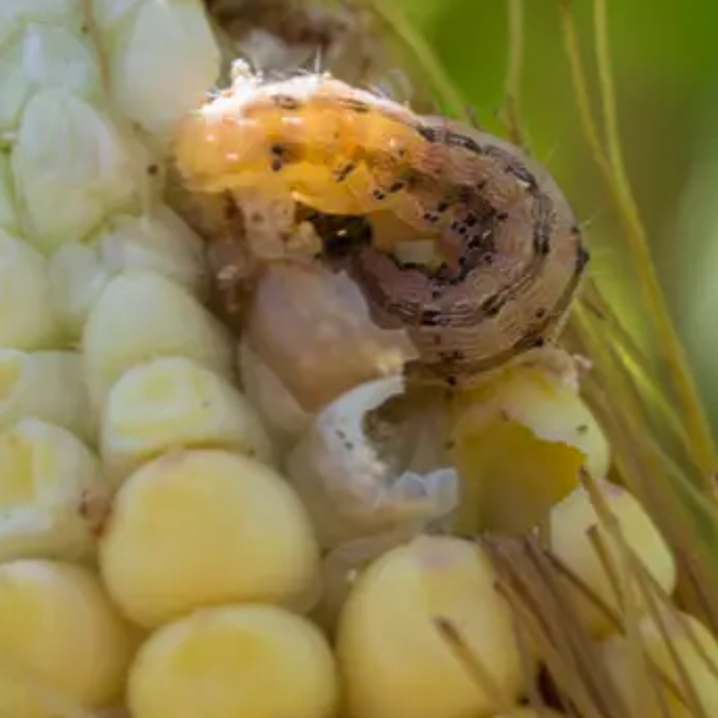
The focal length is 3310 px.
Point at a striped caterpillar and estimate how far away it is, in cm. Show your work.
Pixel: (393, 215)
Endpoints: (200, 110), (569, 303)
Size in pixels = sqrt((569 - 200)^2 + (303 - 110)^2) = 416 px
Real size: about 1.8 cm
Distance from the camera = focal length * real size / size in pixels = 3310 * 1.8 / 416 = 14.3 cm
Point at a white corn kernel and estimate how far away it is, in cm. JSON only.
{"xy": [173, 414], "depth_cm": 14.1}
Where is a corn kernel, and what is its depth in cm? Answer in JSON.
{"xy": [420, 649], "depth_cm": 14.0}
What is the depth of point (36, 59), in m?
0.15
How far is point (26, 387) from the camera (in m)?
0.14
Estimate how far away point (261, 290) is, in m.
0.15
